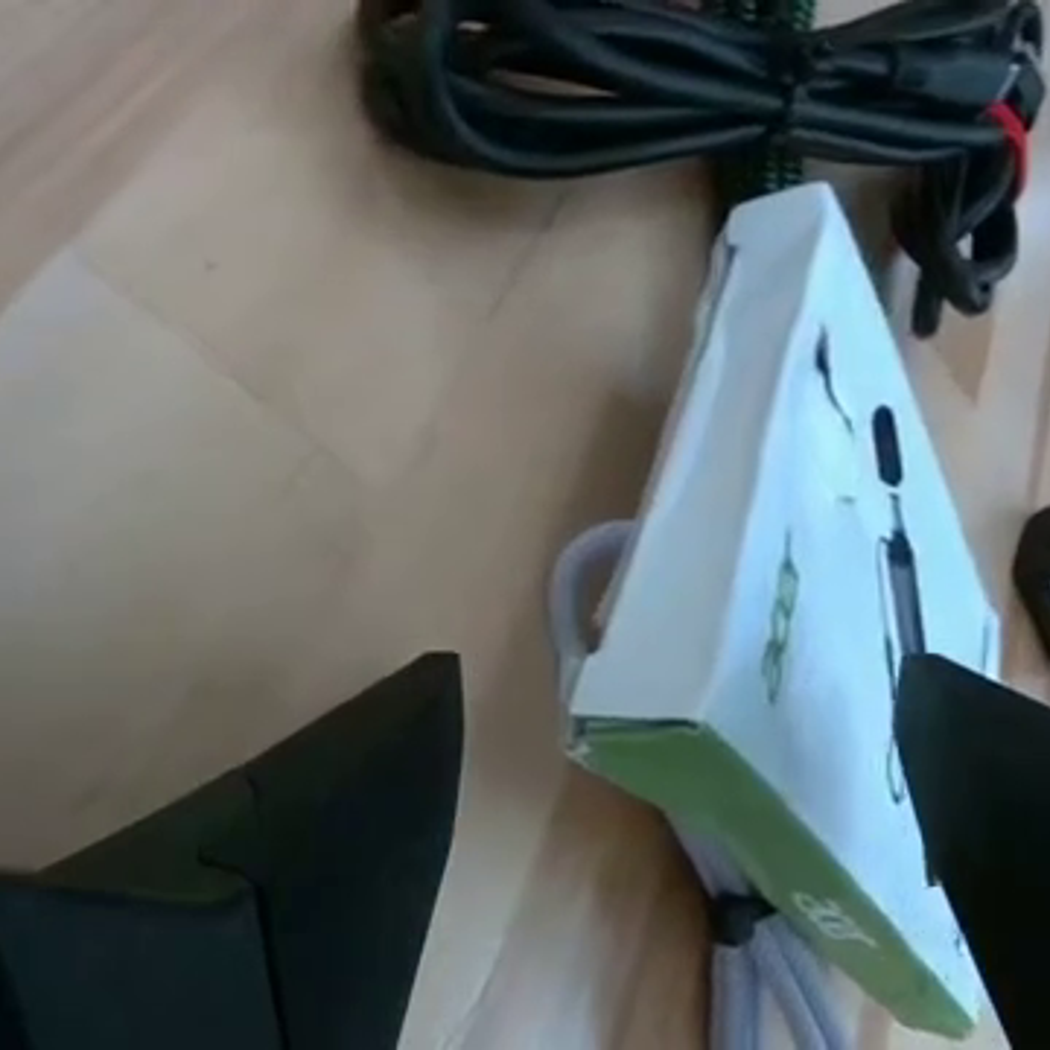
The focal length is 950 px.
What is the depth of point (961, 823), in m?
0.091
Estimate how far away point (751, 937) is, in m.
0.135
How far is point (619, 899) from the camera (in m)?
0.136
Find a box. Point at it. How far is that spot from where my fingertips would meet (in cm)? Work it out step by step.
Where the fingertips would meet: at (688, 699), depth ≈ 11.0 cm
Box: at (733, 683), depth ≈ 9.2 cm
Ahead = object depth - fingertip depth = 9.2 - 11.0 = -1.8 cm
Right of the fingertips ≈ 0.3 cm
Down from the fingertips ≈ -0.5 cm
Total distance = √(ahead² + right² + down²) = √((-1.8)² + 0.3² + (-0.5)²) = 1.9 cm
